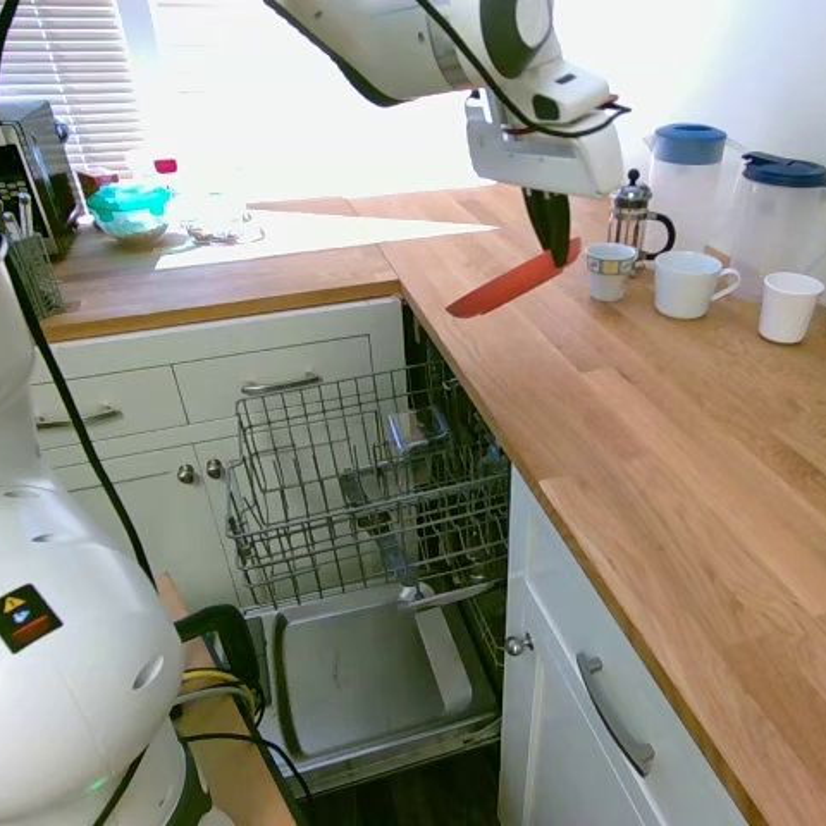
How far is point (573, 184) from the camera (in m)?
0.67
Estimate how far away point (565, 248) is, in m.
0.77
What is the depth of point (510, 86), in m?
0.63
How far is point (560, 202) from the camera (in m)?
0.72
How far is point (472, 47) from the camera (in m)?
0.53
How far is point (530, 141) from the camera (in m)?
0.69
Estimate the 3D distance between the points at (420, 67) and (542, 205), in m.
0.22
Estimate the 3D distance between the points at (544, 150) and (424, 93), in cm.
14.4
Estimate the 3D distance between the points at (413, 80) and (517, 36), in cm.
9.6
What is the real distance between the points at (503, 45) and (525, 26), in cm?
2.9
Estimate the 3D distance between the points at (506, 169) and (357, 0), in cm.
23.8
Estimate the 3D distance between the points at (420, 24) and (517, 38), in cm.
7.9
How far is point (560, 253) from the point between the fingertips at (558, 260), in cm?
1.8
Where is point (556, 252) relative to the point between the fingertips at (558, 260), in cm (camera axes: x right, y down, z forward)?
-0.5, -0.4, -2.4
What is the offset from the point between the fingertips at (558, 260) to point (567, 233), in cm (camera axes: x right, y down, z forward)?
0.7, -2.5, -2.7
